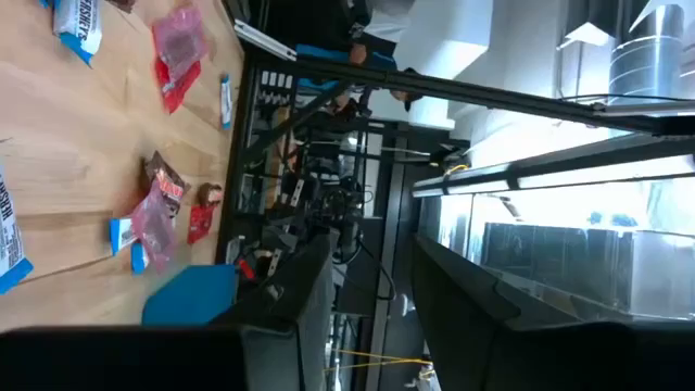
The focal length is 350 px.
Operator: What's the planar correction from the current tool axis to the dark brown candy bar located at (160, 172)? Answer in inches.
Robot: Left: 8.5in, then down: 2.3in
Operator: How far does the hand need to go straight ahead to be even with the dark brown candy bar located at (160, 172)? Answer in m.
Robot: 0.276m
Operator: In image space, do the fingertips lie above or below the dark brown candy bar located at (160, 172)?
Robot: Below
